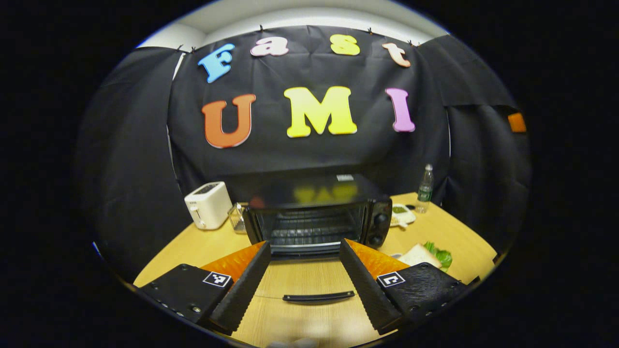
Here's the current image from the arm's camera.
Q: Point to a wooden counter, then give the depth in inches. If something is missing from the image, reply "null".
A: (193, 249), 14 inches
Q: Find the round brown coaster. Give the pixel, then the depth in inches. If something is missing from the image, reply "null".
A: null
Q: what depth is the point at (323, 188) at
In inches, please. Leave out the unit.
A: 15
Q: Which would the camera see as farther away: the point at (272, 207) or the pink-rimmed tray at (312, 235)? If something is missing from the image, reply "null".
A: null
